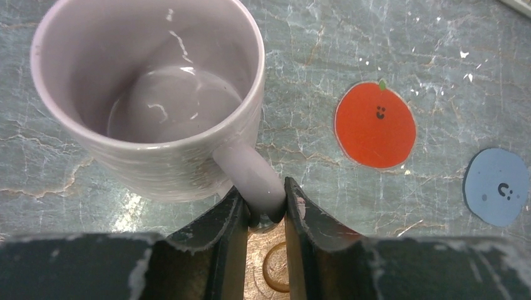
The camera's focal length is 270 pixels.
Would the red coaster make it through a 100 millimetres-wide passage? Yes.
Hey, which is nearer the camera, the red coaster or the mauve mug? The mauve mug.
